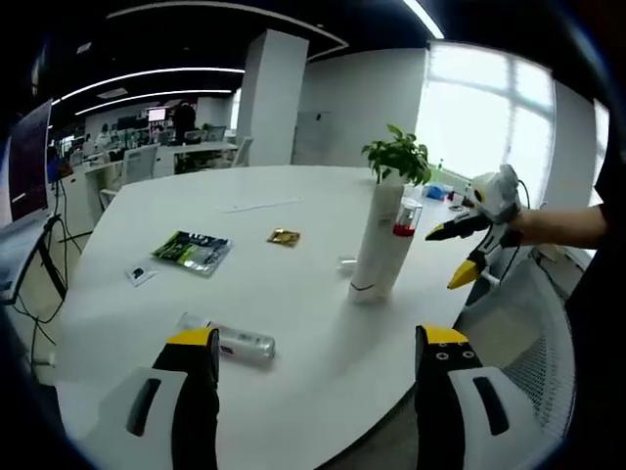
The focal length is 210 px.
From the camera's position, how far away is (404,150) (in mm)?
928

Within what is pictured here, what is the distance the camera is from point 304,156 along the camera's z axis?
12.550ft

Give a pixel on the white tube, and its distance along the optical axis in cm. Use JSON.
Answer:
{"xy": [380, 245], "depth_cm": 26.9}

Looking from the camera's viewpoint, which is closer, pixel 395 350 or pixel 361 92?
pixel 395 350

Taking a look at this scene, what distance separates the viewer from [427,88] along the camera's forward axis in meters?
1.865

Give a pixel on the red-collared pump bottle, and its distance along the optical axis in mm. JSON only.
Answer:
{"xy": [406, 215], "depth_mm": 275}

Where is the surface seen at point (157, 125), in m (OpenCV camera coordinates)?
(-3.777, -2.577, 3.311)

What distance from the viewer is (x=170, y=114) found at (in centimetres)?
341.4

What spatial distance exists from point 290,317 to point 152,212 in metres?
0.544

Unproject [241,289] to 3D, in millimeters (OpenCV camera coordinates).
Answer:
(-123, 88, 310)

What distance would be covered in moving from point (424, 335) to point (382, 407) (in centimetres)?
16.2

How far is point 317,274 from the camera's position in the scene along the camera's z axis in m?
0.375

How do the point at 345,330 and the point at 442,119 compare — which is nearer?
the point at 345,330

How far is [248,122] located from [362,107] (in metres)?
1.700

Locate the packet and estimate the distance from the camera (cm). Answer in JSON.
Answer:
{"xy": [194, 251], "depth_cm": 36.3}

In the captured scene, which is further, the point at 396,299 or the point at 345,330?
the point at 396,299

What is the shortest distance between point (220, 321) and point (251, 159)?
2.949 m

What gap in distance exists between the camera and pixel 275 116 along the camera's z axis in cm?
267.0

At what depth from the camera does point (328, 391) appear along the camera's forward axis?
18.6 cm

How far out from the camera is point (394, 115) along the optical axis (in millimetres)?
2332
